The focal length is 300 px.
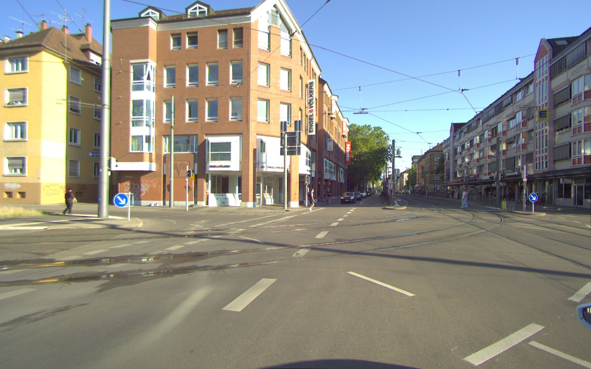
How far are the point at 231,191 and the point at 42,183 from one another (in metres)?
18.3

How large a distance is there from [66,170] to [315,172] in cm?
2806

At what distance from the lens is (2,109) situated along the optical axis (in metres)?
30.6

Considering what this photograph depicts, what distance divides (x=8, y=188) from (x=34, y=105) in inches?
332

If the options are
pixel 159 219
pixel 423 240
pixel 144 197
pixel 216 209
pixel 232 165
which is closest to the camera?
pixel 423 240

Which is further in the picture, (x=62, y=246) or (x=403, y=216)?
(x=403, y=216)

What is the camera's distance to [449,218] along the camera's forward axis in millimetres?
16142

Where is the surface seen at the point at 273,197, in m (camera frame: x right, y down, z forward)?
(-2.89, 1.25, 36.47)

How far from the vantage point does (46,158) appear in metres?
30.3

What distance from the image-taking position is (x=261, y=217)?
650 inches

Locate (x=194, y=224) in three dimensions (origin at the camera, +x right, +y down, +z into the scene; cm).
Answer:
(-438, 152, 1284)

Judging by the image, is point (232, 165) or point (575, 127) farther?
point (575, 127)

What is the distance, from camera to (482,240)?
9139 mm

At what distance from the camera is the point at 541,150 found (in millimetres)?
36498

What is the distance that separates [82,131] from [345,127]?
184 feet

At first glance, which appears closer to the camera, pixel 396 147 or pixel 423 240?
pixel 423 240

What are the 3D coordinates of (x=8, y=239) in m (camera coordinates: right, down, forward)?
(-8.45, 1.47, 8.86)

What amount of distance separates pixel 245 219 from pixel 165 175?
56.8 feet

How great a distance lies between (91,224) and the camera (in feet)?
37.8

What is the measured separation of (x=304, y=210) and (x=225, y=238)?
1427 cm

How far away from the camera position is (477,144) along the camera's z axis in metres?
61.6

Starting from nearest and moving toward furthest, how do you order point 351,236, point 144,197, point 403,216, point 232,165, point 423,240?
point 423,240 < point 351,236 < point 403,216 < point 232,165 < point 144,197

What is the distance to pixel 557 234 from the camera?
1089 centimetres
